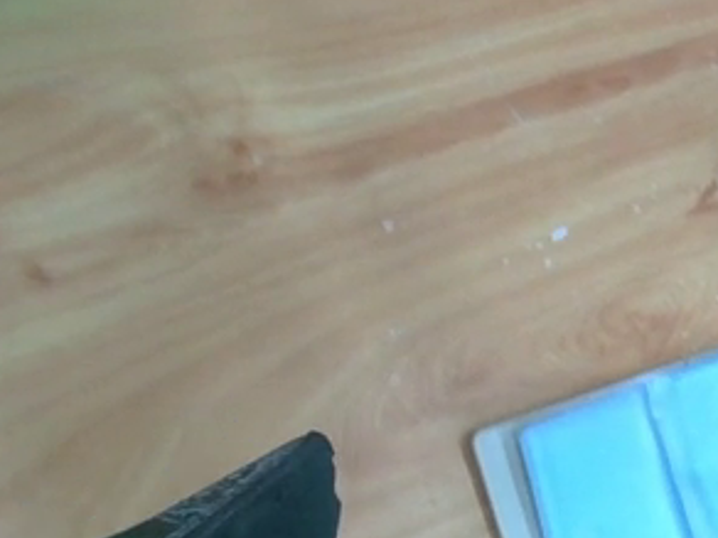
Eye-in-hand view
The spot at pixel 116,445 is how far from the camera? Roughly 37.0 cm from the viewpoint.
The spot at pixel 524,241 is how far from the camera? Roughly 42.1 cm from the viewpoint.
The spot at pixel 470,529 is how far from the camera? Roughly 39.1 cm from the viewpoint.
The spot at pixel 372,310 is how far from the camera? Roughly 40.0 cm from the viewpoint.
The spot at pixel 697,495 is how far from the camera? Roughly 40.8 cm from the viewpoint.
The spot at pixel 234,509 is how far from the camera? Roughly 11.8 cm from the viewpoint.
